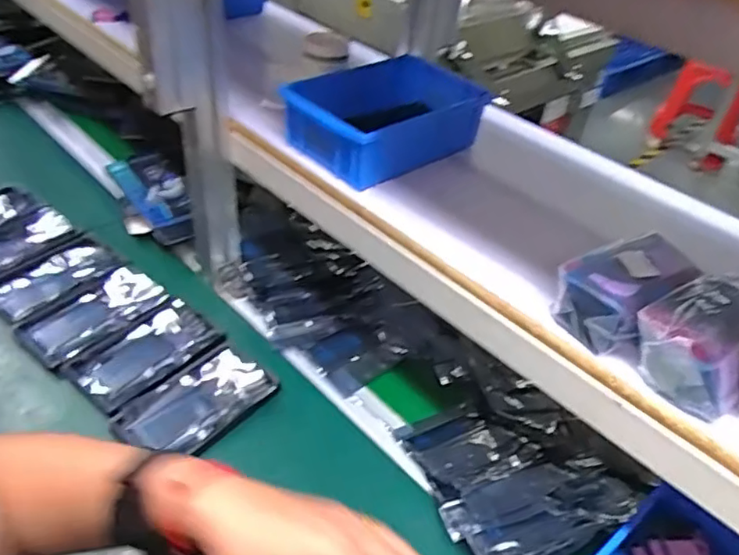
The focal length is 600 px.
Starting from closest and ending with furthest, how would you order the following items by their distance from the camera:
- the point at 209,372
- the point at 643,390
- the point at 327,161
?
the point at 643,390 → the point at 327,161 → the point at 209,372

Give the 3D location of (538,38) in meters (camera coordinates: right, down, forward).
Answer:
(0.435, -0.614, 1.540)

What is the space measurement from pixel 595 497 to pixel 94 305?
1.958ft

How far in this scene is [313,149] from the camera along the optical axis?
0.608 meters

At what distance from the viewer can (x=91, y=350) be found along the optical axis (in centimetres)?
67.3

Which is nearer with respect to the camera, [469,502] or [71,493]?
[71,493]

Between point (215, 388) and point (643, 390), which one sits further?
point (215, 388)

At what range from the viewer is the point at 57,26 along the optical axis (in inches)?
35.04

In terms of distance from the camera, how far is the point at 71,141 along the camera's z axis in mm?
1027

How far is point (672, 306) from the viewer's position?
40.3 centimetres

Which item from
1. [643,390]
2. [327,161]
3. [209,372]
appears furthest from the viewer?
[209,372]

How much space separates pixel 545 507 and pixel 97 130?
951 millimetres

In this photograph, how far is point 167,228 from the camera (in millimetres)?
814

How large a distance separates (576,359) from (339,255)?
405 mm

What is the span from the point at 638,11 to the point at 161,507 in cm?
38.5

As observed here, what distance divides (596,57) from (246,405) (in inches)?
61.91

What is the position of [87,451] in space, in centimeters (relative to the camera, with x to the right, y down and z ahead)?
(-18.8, 11.6, 39.9)

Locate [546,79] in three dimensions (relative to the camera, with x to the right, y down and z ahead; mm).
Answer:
(503, -563, 1702)

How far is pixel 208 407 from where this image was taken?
63.3 cm

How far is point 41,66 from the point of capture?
42.26 inches

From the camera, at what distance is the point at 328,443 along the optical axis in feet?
2.056

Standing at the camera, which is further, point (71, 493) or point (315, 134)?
point (315, 134)

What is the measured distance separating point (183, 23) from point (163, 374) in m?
0.462
